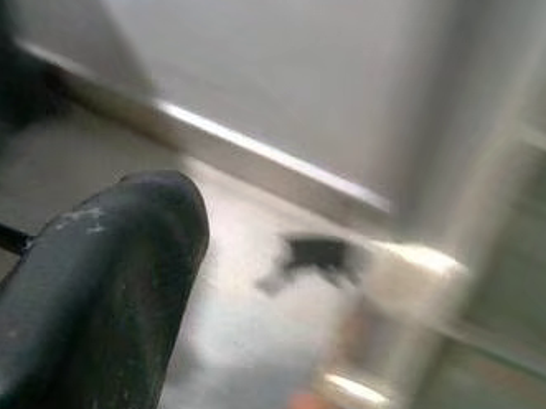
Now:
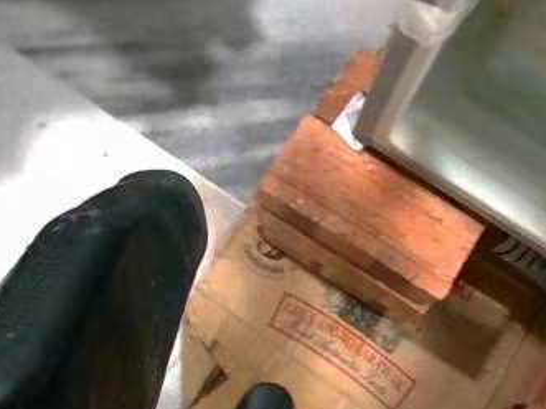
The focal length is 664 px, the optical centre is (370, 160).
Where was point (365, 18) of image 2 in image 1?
[307, 326]
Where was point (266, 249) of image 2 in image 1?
out of view
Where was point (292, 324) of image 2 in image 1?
out of view
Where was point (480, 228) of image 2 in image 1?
out of view
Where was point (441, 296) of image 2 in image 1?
out of view
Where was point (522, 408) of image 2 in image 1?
out of view
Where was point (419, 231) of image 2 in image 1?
out of view
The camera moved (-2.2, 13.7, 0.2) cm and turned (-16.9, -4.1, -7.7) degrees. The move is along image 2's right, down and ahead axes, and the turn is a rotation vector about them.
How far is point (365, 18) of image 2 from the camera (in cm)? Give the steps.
In image 1: (307, 326)
Lens distortion: small
Corrected for the turn = (307, 326) rotated by (16.9, 4.1, 7.7) degrees = (348, 121)
Shift in y = 121 - 18 = 103 px
Pixels from centre = 121 - 160 = -39 px
Depth = (focal length · move down - pixels from centre · move ahead) / shift = (664 · 13.7 - (-39) · 0.2) / 103 = (9096.8 - (-7.8)) / 103 = 9104.6 / 103 = 88.4 cm
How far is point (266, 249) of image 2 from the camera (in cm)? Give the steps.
In image 1: out of view, so can't triangulate
Depth ≈ 75.0 cm
